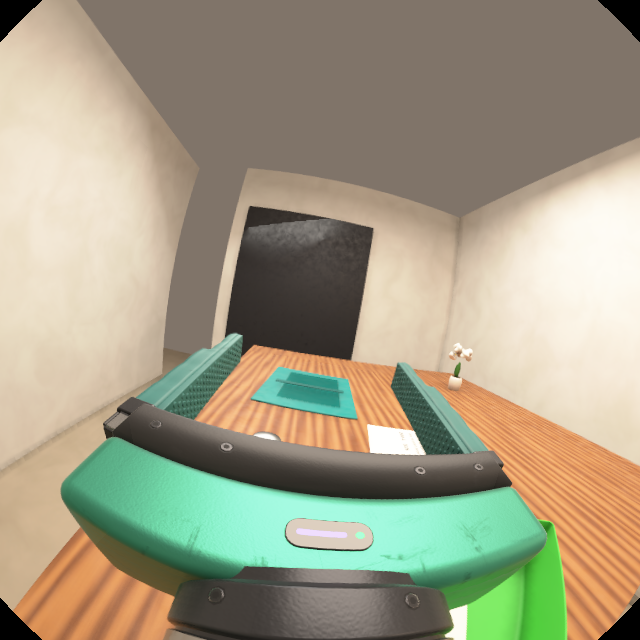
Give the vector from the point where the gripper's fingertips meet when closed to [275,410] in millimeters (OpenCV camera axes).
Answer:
(-146, 264, 595)

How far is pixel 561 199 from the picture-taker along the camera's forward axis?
116.3cm

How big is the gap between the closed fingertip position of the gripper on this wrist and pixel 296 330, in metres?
2.43

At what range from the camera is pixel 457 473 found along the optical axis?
63mm

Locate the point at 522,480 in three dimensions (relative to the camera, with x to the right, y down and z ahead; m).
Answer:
(0.561, 0.445, 0.448)

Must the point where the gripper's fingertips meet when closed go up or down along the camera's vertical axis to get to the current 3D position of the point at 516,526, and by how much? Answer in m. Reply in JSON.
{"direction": "down", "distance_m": 0.021}

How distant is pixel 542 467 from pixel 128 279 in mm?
2805

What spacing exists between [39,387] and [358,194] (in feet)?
10.90

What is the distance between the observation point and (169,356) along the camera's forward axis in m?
3.36

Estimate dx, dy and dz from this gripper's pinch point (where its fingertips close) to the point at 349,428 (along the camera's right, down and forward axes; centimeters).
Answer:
(9.5, 30.9, 55.2)

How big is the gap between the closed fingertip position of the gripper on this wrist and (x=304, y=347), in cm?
245.4

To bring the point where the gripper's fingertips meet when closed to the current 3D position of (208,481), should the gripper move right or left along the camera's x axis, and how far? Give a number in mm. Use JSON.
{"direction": "left", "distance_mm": 26}

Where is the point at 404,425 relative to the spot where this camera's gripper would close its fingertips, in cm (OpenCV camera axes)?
(30.3, 34.2, 62.0)

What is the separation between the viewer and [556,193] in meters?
1.20

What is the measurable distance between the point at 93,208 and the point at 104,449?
1.99m

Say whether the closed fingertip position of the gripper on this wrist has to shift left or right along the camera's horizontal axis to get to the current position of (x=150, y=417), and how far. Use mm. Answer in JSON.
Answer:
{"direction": "left", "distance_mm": 53}

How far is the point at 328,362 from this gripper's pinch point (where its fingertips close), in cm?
150.5

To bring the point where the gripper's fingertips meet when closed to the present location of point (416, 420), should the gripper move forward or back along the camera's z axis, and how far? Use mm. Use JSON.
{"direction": "back", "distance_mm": 59}

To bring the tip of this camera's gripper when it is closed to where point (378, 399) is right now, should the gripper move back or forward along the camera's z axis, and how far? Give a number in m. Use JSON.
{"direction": "forward", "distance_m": 0.877}

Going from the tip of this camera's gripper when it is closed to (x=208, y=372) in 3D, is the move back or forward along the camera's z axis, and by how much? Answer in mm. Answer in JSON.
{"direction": "back", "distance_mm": 71}
